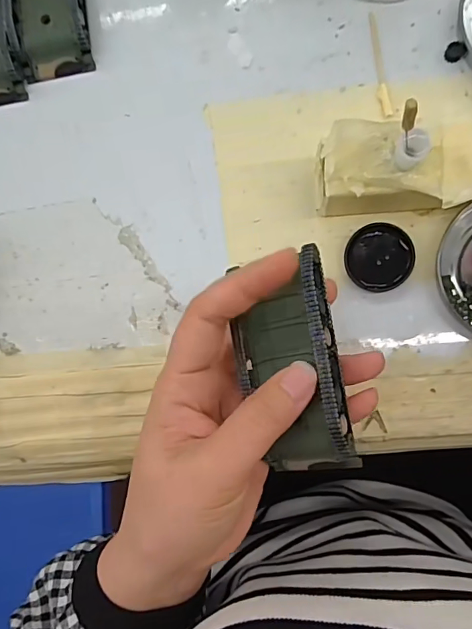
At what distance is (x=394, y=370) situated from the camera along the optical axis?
0.250m

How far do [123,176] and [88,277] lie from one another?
0.062m

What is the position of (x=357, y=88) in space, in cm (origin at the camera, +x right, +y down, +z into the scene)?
(6.7, -12.4, 27.0)

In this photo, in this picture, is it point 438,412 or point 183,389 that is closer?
point 183,389

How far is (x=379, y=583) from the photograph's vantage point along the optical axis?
0.682 ft

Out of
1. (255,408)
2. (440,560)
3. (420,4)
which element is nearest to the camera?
(255,408)

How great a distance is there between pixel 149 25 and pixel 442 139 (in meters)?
0.183

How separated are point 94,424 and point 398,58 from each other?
0.866 feet

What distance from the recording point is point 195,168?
277mm

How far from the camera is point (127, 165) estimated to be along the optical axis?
28.1cm

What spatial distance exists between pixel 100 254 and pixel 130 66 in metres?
0.112

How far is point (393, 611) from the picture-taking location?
19.0 cm

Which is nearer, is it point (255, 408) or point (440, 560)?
point (255, 408)

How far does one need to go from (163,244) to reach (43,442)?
5.30 inches

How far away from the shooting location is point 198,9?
28.7 centimetres

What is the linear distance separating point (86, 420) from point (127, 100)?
188mm

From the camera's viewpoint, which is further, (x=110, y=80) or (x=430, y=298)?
(x=110, y=80)

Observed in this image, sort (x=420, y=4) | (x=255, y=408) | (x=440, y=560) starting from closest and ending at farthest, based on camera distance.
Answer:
(x=255, y=408) < (x=440, y=560) < (x=420, y=4)

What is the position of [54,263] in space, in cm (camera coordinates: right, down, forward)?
(-10.8, -2.9, 28.0)

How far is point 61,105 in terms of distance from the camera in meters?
0.291

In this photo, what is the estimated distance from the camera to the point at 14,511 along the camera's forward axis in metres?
0.794

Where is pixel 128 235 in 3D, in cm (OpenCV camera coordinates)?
(-6.3, -4.5, 27.7)

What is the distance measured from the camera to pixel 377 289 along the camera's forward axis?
254 mm
